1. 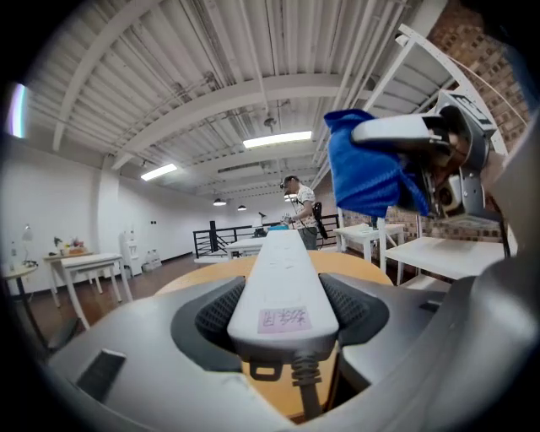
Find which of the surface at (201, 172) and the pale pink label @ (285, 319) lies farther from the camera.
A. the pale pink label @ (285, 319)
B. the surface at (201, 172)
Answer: B. the surface at (201, 172)
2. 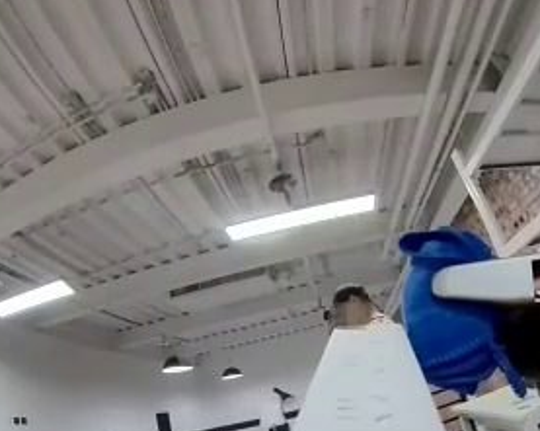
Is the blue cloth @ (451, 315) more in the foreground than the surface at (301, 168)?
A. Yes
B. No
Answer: A. Yes
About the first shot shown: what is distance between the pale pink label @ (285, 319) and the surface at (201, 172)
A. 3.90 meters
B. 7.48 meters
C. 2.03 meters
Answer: A. 3.90 meters
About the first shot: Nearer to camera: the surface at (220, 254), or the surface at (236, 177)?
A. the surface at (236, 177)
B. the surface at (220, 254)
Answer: B. the surface at (220, 254)
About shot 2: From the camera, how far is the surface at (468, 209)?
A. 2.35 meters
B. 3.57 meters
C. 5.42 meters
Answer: A. 2.35 meters
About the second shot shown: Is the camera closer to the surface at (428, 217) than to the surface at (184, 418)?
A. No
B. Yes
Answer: B. Yes
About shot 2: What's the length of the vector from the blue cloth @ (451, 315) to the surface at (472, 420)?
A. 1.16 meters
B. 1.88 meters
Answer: B. 1.88 meters
